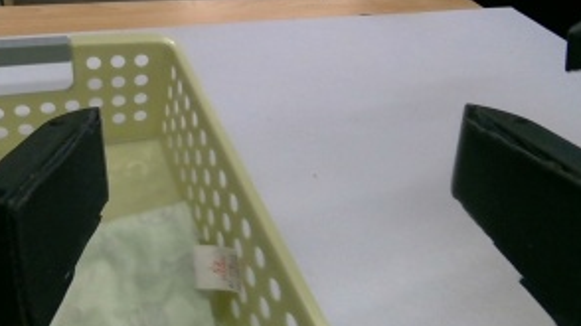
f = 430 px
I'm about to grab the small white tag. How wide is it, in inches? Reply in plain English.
Best guess: 0.9 inches.
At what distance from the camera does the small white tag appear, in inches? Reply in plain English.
The depth is 8.3 inches.
